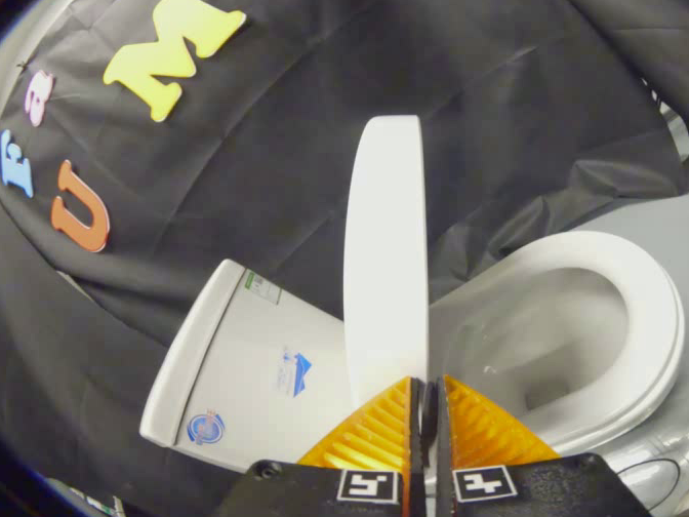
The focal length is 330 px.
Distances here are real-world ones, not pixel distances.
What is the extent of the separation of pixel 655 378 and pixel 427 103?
945mm

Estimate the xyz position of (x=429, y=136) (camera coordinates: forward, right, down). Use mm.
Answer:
(921, 242, -426)

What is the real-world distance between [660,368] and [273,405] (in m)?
0.475

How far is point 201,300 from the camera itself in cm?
46.3

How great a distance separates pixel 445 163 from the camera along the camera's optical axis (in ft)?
3.191

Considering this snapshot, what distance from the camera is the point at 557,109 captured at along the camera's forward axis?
0.749 metres

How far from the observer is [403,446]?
0.284 feet

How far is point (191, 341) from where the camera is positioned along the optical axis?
1.313 feet

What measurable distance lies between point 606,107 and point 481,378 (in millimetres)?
925

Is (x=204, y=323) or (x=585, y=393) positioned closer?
(x=585, y=393)

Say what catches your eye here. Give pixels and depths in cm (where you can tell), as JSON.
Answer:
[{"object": "toilet lid", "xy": [386, 243]}, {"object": "seat", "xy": [631, 305], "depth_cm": 27.2}, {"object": "tank", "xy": [252, 366], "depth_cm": 43.9}]

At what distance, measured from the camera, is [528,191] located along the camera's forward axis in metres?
0.998

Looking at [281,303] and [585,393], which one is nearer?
[585,393]

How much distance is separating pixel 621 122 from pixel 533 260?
731 millimetres

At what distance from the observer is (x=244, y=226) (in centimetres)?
105.3

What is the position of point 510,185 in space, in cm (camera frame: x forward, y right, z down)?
(100.7, 55.9, -29.3)

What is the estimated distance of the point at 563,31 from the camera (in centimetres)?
52.1

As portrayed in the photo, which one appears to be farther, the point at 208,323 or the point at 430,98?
the point at 430,98
